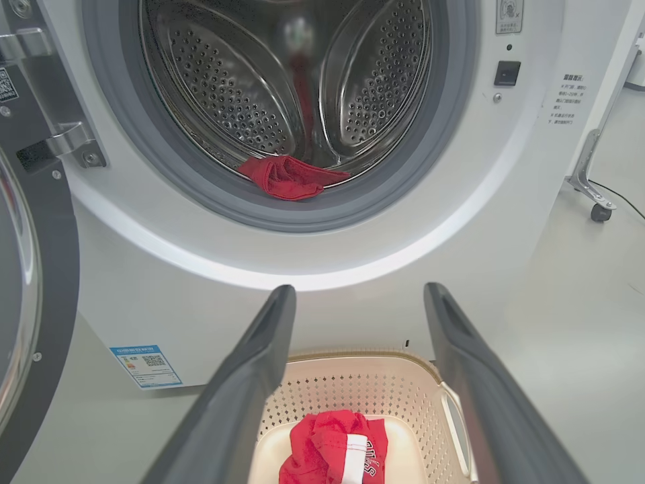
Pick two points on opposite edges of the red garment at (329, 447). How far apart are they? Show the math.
True span ≈ 12.7 cm
Edges: (291, 447), (387, 447)
Span in the image = 387 − 291 = 96 px
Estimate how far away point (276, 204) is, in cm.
37.2
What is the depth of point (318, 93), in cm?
58.3
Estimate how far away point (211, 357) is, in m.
0.48
